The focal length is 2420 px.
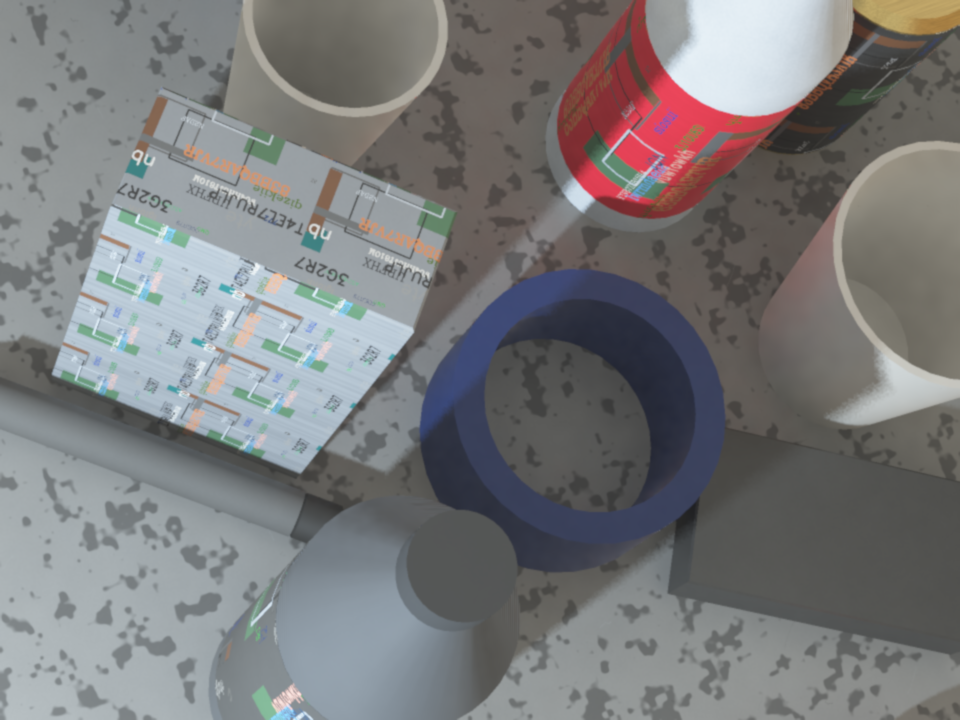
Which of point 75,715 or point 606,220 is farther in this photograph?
point 606,220

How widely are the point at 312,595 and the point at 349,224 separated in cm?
10.5

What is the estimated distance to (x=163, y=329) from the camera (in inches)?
29.48

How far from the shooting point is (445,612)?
2.062 ft

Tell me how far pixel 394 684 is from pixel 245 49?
0.736 feet

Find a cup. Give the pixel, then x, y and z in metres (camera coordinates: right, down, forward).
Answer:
(333, 68), at (-0.052, -0.104, 0.864)

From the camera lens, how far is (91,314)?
75.7 centimetres

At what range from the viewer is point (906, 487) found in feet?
2.897

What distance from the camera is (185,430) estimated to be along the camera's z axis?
2.741 feet

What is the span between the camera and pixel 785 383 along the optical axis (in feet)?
2.923

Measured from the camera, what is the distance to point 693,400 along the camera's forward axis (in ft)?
2.765

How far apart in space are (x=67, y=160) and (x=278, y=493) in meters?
0.143

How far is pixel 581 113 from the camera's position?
0.868 m

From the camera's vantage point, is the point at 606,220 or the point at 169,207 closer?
the point at 169,207

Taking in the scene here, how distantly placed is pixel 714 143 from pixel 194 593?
23.4 centimetres

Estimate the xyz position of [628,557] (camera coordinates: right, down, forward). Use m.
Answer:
(0.053, 0.071, 0.871)

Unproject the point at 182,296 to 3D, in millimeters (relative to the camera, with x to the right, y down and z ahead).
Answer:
(-88, -19, 717)

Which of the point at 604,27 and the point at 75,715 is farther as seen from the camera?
the point at 604,27
